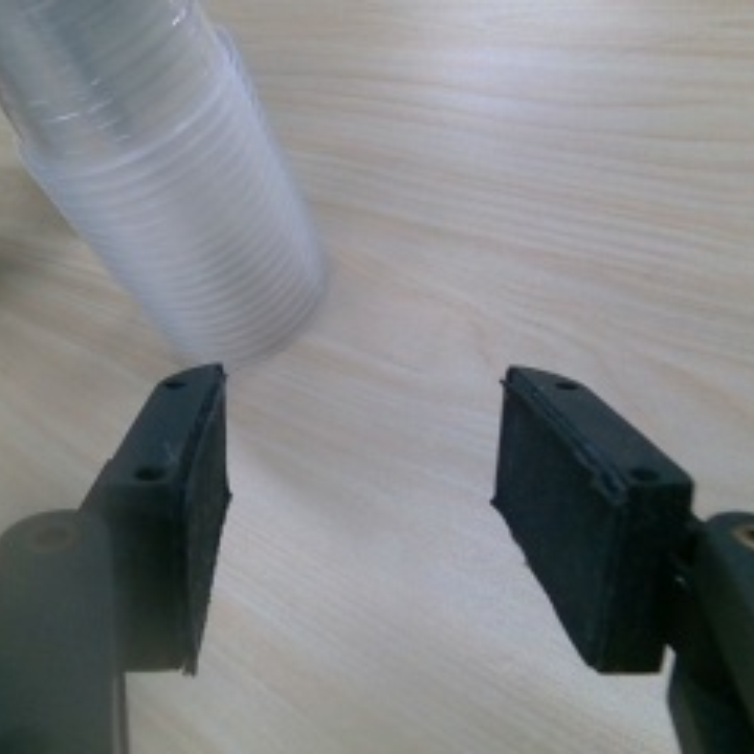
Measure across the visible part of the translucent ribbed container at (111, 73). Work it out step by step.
Actual size ≈ 6.4 cm
Opposite edges: (58, 202), (253, 94)
Apparent size = √((253 - 58)² + (202 - 94)²) = 223 px
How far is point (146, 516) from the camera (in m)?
0.07
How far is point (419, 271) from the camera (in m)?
0.24
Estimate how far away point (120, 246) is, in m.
0.20
